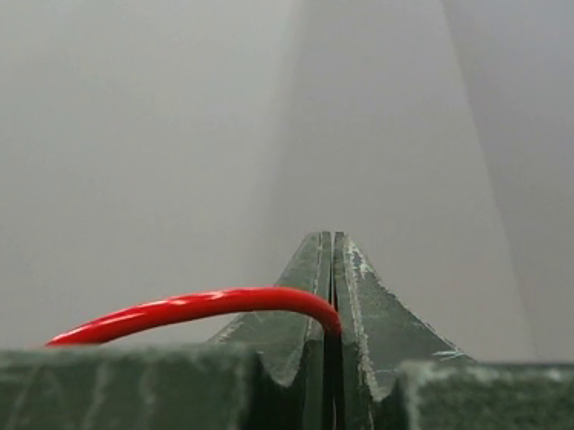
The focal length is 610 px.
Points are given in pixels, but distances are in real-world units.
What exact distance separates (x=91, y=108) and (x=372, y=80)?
408mm

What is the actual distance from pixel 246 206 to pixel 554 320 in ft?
1.889

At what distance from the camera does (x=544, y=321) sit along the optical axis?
1.030m

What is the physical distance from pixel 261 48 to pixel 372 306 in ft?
2.511

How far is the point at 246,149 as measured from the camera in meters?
0.818

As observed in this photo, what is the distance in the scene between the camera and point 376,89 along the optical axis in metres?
0.907

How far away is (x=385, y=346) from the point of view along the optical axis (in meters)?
0.080

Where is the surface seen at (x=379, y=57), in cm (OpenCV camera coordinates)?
(14.3, -24.2, 90.7)

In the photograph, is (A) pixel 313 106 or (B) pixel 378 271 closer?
(A) pixel 313 106

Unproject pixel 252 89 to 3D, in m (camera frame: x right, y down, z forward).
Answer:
(-0.046, -0.170, 0.817)

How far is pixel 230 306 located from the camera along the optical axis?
0.096m

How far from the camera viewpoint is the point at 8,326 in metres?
0.702

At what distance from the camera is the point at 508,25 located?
2.816ft

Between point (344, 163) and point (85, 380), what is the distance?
86.1 cm

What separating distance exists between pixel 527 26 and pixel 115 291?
2.182ft

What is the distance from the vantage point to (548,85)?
83.9cm

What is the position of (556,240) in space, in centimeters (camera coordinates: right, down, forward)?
(43.2, 4.1, 93.8)

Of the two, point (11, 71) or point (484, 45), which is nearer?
point (11, 71)

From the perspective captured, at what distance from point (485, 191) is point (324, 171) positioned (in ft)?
1.056

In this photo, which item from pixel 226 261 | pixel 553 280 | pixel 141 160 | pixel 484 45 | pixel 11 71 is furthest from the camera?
pixel 553 280

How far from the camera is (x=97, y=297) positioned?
74.1 cm

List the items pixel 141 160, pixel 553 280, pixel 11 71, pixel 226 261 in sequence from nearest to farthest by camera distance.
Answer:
pixel 11 71
pixel 141 160
pixel 226 261
pixel 553 280

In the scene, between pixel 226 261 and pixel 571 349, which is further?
pixel 571 349
